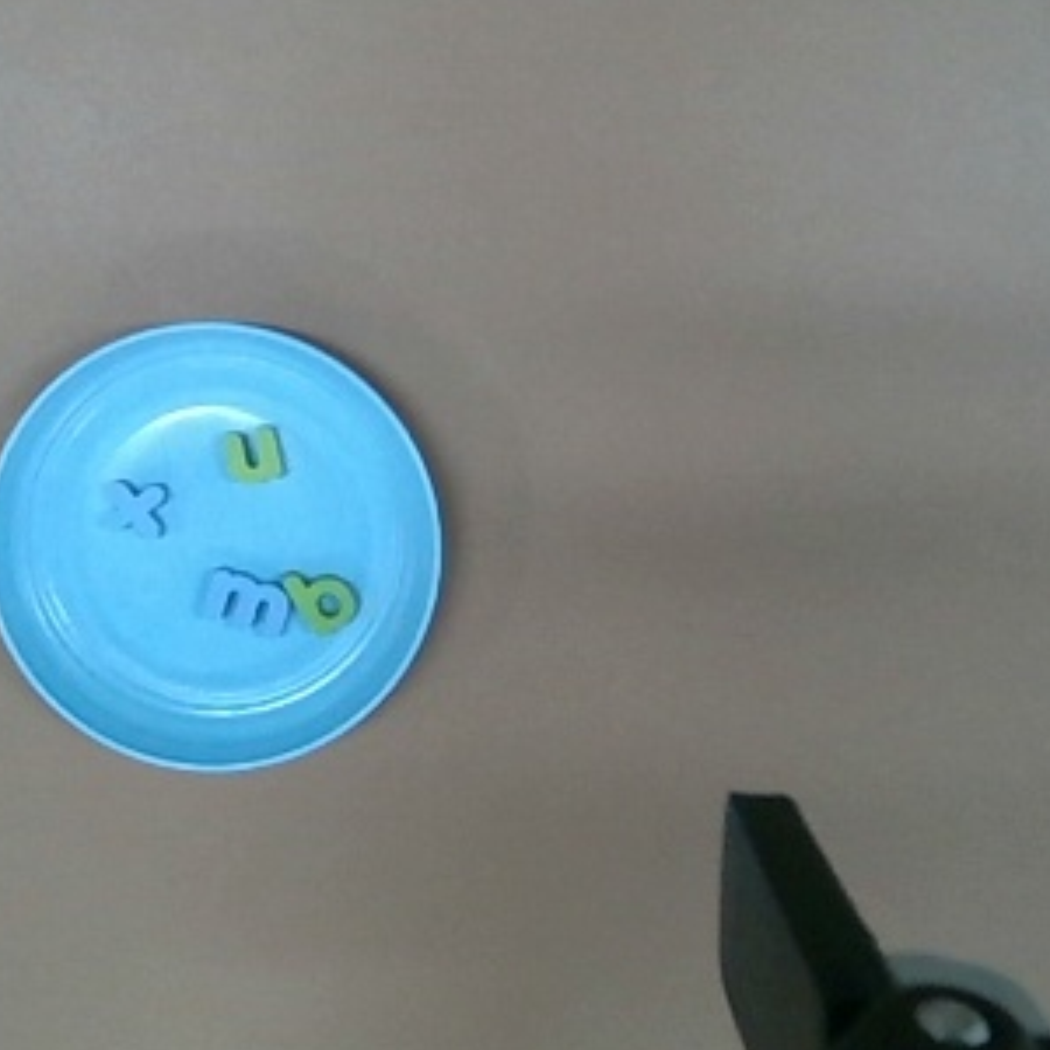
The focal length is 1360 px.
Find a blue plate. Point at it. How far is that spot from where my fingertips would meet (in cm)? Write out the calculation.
Where the fingertips would meet: at (321, 870), depth ≈ 16.4 cm
Blue plate: at (75, 596), depth ≈ 61.1 cm
Ahead = object depth − fingertip depth = 61.1 − 16.4 = 44.7 cm
Right of the fingertips ≈ -13.9 cm
Down from the fingertips ≈ 4.5 cm
Straight-line distance = √(ahead² + right² + down²) = √(44.7² + (-13.9)² + 4.5²) = 47.0 cm
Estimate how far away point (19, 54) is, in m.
0.592
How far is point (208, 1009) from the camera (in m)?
0.639
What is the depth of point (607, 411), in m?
0.611
